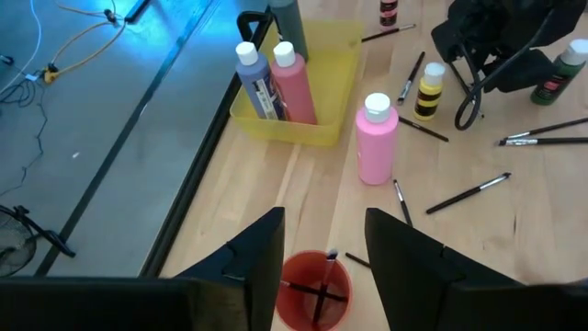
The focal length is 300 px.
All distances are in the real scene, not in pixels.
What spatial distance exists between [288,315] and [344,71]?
18.00 inches

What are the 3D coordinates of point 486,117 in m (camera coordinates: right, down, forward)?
(0.306, -0.083, 0.476)

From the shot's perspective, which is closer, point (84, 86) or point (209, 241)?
point (209, 241)

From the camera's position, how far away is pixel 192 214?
1.614 feet

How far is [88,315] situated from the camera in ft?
0.12

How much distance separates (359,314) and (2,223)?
5.387 feet

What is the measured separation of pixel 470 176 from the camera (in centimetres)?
43.3

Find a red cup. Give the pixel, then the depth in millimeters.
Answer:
[312, 293], 343 millimeters

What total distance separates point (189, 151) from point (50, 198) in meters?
0.87

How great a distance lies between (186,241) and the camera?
1.544ft

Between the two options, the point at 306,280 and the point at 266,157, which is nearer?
the point at 306,280

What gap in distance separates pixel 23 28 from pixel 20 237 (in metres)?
2.59

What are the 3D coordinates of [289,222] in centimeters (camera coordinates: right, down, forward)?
(-1.1, 8.3, 45.3)

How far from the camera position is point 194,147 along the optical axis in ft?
5.58

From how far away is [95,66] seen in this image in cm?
230.7

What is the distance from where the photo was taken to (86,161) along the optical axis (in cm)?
180.5

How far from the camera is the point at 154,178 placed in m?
1.64

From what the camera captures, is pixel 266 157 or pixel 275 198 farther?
pixel 266 157
